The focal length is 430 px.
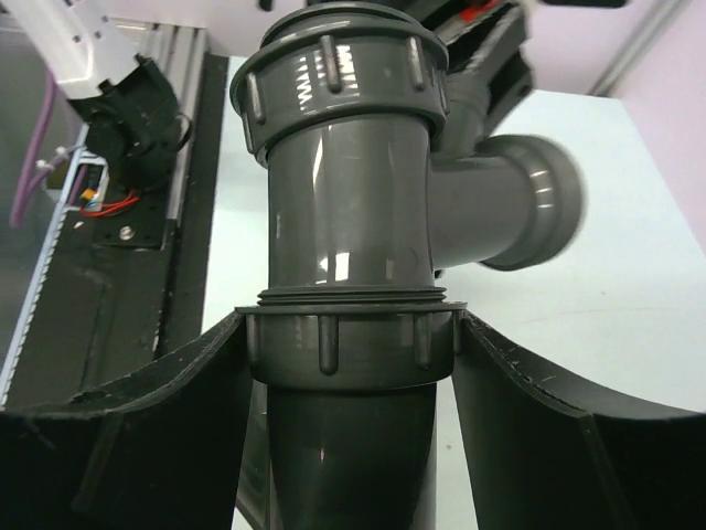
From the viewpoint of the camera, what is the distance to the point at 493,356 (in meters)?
0.101

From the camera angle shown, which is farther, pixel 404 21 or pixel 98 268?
pixel 98 268

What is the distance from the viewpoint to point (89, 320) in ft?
1.391

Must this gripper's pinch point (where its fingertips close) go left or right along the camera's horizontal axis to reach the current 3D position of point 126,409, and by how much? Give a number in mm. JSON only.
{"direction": "left", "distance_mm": 34}

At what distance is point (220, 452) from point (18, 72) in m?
0.697

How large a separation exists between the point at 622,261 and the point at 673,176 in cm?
21.7

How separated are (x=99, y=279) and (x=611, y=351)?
0.591m

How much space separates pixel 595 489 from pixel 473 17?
0.667 ft

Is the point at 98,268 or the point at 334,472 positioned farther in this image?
the point at 98,268

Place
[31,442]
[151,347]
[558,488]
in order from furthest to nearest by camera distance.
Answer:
[151,347]
[558,488]
[31,442]

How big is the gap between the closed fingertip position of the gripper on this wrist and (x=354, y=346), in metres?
0.039

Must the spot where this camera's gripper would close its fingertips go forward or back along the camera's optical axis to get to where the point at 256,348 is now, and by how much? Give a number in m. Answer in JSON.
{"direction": "back", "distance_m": 0.029}

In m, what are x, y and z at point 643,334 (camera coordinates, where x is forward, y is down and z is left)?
(0.545, 0.085, -0.365)

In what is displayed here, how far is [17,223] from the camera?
0.465m

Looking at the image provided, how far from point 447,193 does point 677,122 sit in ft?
2.436

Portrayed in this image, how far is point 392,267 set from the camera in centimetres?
12.0

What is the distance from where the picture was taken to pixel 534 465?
7.8 cm

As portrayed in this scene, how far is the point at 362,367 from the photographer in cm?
11.1

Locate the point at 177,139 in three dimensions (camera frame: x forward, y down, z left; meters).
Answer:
(0.489, -0.146, 0.206)

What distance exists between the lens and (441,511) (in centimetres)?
40.0

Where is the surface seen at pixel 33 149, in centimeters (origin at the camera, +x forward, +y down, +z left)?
(47.5, -13.1, 36.2)

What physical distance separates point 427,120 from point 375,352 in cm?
7.5

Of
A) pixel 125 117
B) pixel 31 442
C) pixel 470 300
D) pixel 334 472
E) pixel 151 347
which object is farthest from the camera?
pixel 470 300

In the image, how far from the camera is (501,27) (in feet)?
0.643

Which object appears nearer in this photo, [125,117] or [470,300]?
[125,117]

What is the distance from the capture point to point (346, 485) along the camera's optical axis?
110mm

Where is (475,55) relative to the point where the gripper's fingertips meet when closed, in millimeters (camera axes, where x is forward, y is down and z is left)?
(48, -115, -56)
